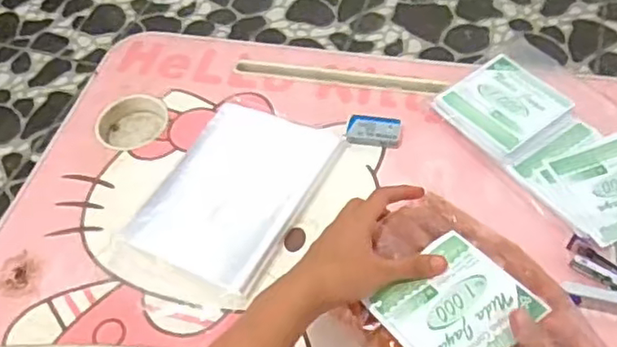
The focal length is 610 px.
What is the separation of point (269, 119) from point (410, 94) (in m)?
0.14

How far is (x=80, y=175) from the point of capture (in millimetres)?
590

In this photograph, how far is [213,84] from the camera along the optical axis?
650 mm

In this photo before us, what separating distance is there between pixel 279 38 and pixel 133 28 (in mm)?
257

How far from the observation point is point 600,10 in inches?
39.37

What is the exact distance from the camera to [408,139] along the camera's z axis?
22.88 inches

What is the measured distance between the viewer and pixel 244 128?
0.60 m

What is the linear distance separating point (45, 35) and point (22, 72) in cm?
9.5

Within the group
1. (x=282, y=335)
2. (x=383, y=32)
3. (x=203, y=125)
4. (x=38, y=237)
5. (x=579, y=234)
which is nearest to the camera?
(x=282, y=335)

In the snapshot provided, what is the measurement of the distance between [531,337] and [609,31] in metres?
0.74

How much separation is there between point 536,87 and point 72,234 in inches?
17.88

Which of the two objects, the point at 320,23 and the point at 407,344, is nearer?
the point at 407,344

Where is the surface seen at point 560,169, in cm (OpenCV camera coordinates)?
(22.4, -0.3, 54.3)

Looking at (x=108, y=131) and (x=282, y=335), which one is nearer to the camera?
(x=282, y=335)

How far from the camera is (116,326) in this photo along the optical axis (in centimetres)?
50.0

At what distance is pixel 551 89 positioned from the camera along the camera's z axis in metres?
0.58

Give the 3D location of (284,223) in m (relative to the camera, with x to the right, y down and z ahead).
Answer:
(-0.021, 0.044, 0.541)

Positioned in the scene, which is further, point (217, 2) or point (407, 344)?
point (217, 2)

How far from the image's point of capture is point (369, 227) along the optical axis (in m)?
0.45

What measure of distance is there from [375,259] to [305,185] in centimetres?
15.7

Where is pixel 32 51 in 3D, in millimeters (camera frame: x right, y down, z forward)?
(-474, -209, 1049)

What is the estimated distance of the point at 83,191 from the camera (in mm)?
582

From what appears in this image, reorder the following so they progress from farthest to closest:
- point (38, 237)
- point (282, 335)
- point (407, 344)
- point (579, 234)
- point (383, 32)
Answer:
1. point (383, 32)
2. point (38, 237)
3. point (579, 234)
4. point (407, 344)
5. point (282, 335)
